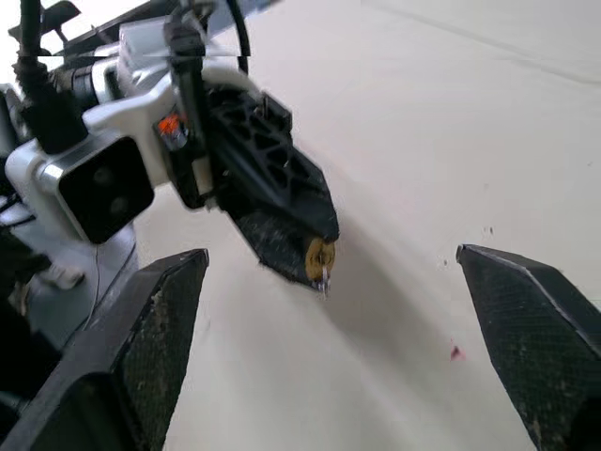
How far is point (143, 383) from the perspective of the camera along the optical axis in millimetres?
63

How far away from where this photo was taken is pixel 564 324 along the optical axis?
2.44 inches

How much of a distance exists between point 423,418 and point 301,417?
6.1 centimetres

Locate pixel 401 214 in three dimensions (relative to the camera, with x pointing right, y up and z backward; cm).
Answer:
(7.3, 0.8, -26.2)

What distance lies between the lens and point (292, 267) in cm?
14.7

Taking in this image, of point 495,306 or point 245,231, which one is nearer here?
point 495,306

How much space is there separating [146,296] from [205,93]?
0.099 m

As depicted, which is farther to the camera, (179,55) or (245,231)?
(245,231)

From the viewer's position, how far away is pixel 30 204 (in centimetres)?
14.4

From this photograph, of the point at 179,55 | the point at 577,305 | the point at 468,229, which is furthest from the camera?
the point at 468,229

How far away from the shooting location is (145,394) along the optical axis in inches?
2.48

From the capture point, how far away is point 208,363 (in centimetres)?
23.3

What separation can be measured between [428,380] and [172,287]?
154 mm

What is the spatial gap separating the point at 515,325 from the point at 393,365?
13.1 centimetres

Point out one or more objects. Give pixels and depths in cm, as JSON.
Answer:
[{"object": "padlock", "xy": [319, 255], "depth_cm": 12.9}]

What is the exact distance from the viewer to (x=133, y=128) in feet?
0.523

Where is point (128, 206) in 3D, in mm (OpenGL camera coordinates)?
(-75, 8, -163)

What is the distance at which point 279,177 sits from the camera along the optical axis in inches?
5.19
